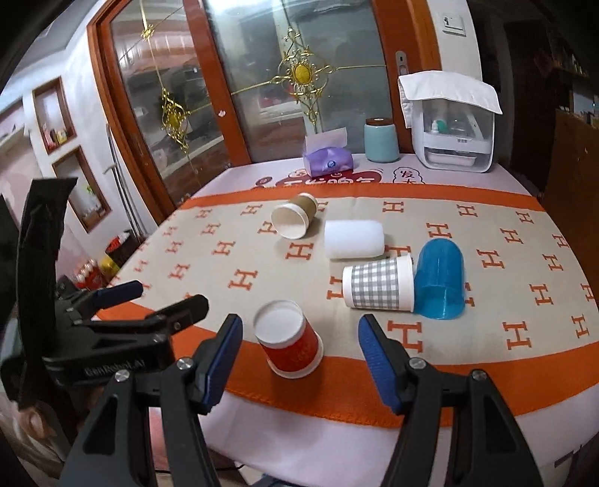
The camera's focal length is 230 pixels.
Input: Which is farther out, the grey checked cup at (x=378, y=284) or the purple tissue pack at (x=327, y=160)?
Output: the purple tissue pack
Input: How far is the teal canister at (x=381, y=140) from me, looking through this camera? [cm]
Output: 60.0 cm
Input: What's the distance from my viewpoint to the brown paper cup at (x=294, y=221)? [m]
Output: 0.425 m
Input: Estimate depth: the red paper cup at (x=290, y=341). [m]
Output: 0.205 m
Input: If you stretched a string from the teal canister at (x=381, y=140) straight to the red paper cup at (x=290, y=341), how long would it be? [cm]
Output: 64.1 cm
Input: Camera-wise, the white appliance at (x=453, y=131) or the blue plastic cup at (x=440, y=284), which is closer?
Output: the blue plastic cup
